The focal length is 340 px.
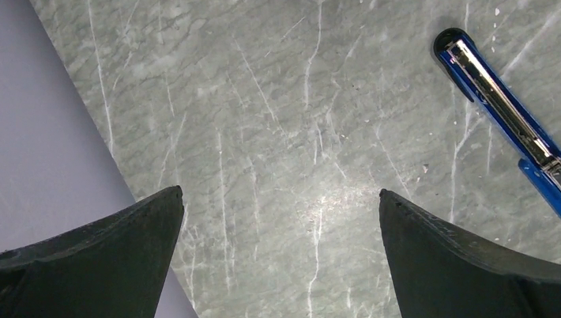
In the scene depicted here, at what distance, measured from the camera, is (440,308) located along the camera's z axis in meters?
0.087

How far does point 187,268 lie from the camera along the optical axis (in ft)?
1.356

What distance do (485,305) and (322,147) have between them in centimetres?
27.2

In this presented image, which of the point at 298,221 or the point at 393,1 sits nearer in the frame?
the point at 393,1

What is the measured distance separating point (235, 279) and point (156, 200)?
306mm

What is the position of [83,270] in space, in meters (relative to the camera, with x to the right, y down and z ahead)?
(-0.046, 0.026, 0.081)

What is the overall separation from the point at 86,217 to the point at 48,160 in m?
0.069

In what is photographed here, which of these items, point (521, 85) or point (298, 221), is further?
point (298, 221)

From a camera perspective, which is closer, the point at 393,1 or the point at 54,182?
the point at 393,1

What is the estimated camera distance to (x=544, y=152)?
0.894ft

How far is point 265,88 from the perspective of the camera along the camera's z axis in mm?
330

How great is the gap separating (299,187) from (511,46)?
22.7 centimetres

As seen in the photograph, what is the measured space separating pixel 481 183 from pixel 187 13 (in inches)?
12.66

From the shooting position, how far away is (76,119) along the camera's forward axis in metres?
0.378

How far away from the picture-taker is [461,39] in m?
0.257

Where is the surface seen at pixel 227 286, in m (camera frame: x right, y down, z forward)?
(-0.063, 0.152, 0.409)

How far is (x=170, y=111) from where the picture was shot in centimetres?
35.7

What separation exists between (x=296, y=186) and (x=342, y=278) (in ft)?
0.386

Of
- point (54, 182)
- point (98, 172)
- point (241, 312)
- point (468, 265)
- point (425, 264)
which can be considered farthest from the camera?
point (241, 312)

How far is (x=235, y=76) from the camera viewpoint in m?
0.332

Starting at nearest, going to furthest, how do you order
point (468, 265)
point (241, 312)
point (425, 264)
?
point (468, 265) → point (425, 264) → point (241, 312)

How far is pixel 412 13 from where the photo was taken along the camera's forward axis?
0.932 feet

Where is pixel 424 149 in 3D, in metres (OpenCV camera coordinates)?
(0.136, -0.009, 0.315)
